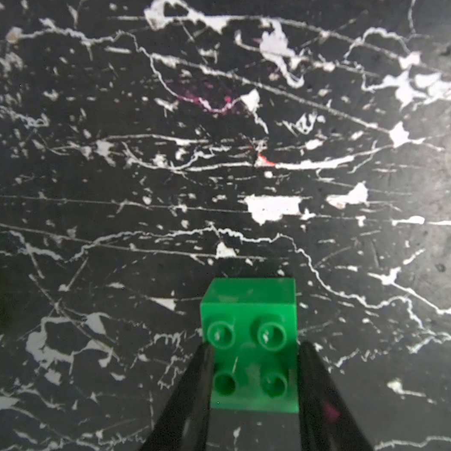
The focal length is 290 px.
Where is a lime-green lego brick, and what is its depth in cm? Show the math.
Position in the image: (248, 309)
Opposite edges: (213, 345), (297, 344)
Span in the image = sqrt((297 - 213)^2 + (345 - 344)^2) = 84 px
Real span ≈ 2.6 cm
Depth = focal length * real span / span in the image = 290 * 2.6 / 84 = 9.0 cm
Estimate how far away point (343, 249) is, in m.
0.11
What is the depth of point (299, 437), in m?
0.12
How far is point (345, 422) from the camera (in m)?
0.06
